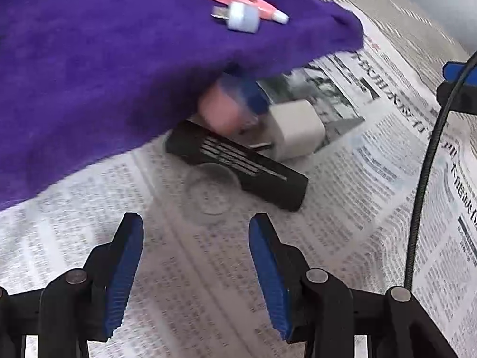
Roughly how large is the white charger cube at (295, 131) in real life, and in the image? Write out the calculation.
True size: about 3.1 cm
Edge pixels: (289, 102), (301, 156)
Size in the image = sqrt((301 - 289)^2 + (156 - 102)^2) = 55 px
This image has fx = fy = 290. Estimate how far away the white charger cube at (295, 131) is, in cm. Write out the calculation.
Depth = focal length * true size / size in the image = 290 * 3.1 / 55 = 16.3 cm
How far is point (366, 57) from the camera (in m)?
0.227
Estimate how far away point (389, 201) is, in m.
0.152
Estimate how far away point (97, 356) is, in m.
0.102
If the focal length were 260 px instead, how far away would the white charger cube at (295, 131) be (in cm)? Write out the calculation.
Depth = focal length * true size / size in the image = 260 * 3.1 / 55 = 14.7 cm
